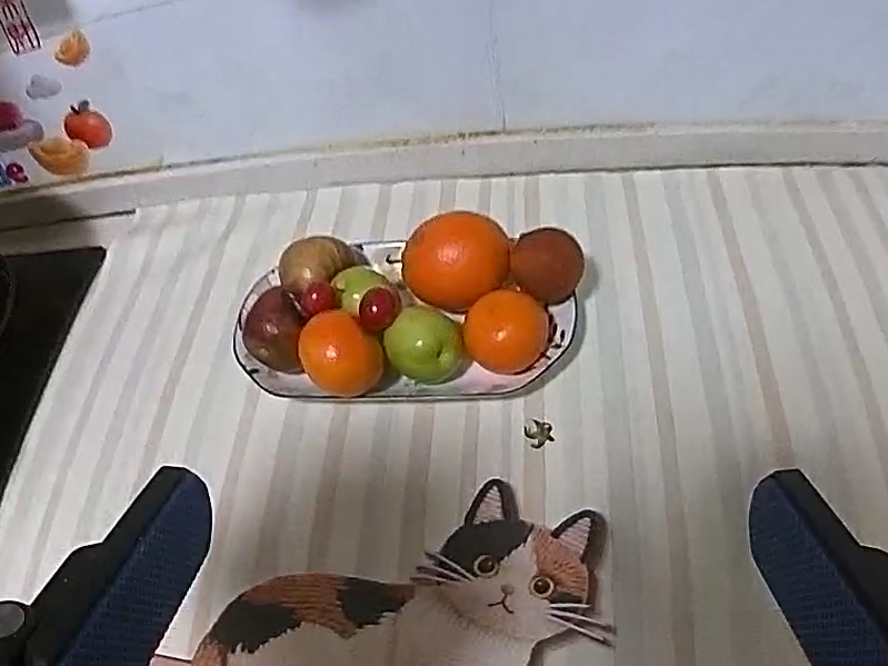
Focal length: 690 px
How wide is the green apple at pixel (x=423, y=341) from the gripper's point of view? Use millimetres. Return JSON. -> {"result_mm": 58}
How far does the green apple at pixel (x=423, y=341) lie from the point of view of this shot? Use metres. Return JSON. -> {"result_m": 0.480}
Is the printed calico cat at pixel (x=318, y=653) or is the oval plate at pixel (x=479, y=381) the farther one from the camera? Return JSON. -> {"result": "oval plate"}
